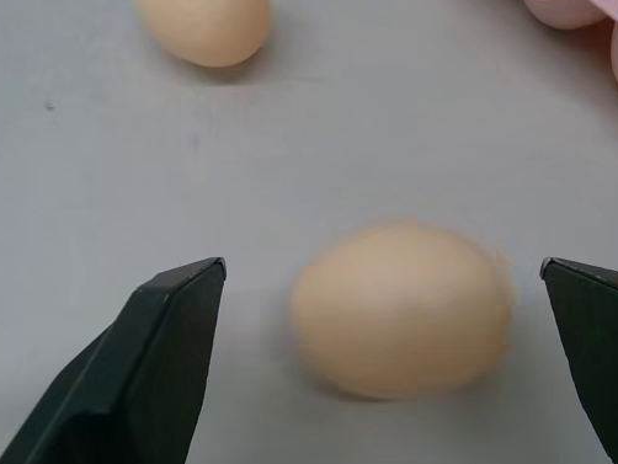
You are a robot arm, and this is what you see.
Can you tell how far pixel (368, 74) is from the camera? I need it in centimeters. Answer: Maybe 16.4cm.
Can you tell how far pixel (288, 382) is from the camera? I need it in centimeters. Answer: Maybe 10.8cm.
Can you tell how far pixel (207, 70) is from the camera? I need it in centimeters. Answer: Maybe 16.4cm.
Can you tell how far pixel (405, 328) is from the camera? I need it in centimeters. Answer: Maybe 9.4cm.
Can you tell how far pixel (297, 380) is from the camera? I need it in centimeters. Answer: Maybe 10.8cm.
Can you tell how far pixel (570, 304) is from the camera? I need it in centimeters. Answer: Maybe 8.8cm.
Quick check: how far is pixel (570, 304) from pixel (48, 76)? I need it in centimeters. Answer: About 16.7cm apart.
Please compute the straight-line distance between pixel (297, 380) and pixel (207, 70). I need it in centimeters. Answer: My estimate is 10.8cm.
